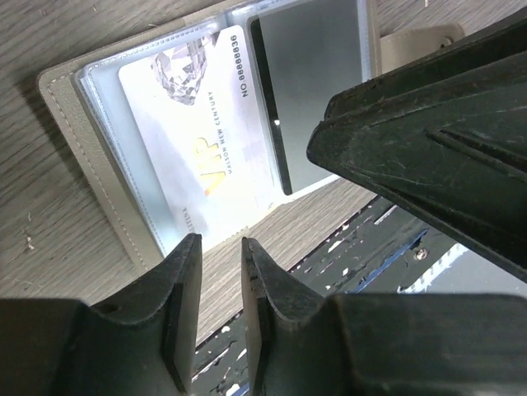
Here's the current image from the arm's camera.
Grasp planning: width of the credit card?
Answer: Roughly 5.1 cm
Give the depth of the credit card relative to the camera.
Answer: Roughly 13.8 cm
